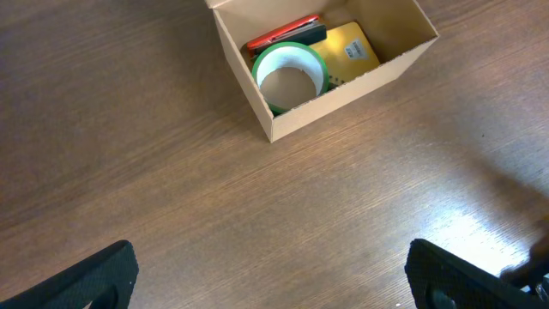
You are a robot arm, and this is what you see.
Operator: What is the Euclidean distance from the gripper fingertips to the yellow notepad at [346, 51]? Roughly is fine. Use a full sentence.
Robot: The gap between the jaw tips and the yellow notepad at [346, 51] is about 33 cm.
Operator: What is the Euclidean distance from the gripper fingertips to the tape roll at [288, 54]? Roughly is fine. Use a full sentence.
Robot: The gap between the jaw tips and the tape roll at [288, 54] is about 29 cm.
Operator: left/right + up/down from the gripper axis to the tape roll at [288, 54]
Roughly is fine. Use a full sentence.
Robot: The gripper should go 2 cm to the right and 3 cm up.
